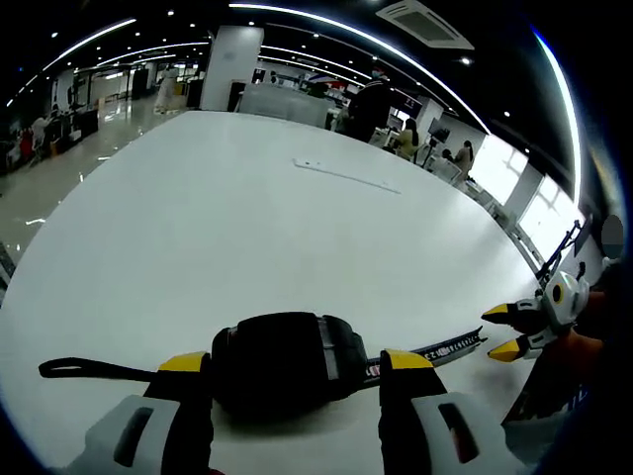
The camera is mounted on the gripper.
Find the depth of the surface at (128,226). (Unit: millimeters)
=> 185 mm.
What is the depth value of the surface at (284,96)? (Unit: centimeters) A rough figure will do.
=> 83 cm.
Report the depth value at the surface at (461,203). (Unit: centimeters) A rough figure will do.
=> 83 cm.
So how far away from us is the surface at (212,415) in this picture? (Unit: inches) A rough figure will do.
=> 4 in.
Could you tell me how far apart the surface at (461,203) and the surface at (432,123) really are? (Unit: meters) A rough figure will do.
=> 3.53 m.
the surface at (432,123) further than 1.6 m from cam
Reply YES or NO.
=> YES.
